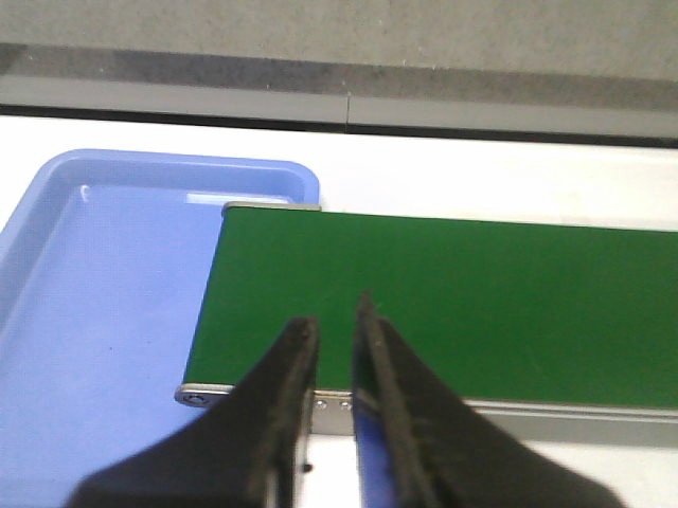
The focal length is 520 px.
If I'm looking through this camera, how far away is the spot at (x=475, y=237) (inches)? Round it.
Roughly 16 in.
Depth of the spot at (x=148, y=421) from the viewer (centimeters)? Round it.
The camera is 37 cm from the spot at (x=148, y=421).
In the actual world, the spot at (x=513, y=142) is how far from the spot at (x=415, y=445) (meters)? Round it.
Just about 0.57 m.
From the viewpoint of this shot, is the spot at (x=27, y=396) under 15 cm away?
nope
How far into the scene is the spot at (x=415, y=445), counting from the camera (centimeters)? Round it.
7 cm from the camera.
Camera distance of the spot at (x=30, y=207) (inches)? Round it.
I'd say 18 in.
